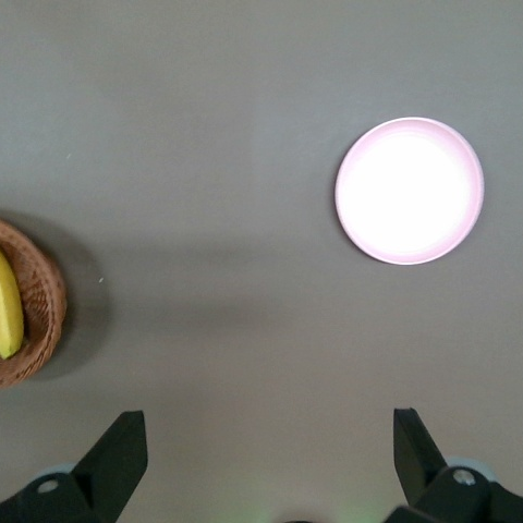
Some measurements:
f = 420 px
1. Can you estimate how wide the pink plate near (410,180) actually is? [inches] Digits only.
7.8
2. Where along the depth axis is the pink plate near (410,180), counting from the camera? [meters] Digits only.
0.578
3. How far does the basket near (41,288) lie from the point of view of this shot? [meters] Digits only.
0.601
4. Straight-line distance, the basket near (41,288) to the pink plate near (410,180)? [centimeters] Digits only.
54.3
